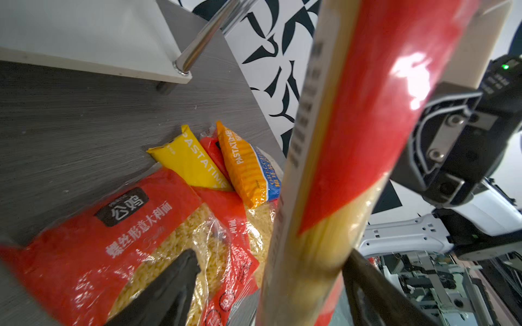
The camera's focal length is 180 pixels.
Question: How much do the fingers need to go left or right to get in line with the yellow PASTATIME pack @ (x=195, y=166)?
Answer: 12.7 cm left

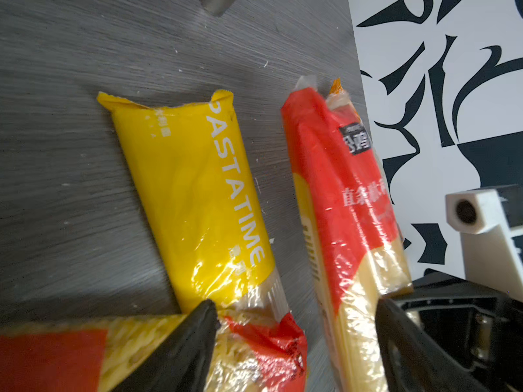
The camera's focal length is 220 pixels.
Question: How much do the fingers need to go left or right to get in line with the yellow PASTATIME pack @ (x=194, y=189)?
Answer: 6.9 cm left

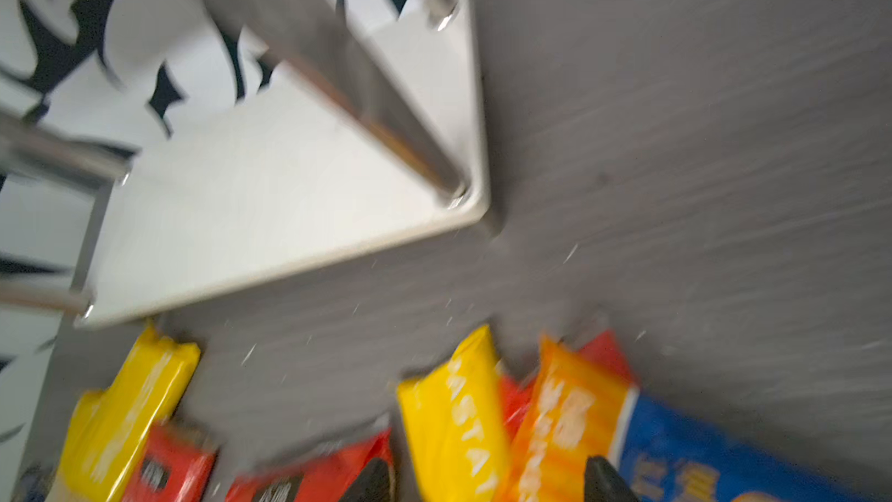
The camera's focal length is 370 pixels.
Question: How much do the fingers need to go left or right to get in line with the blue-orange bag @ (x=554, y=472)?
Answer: 3.0 cm right

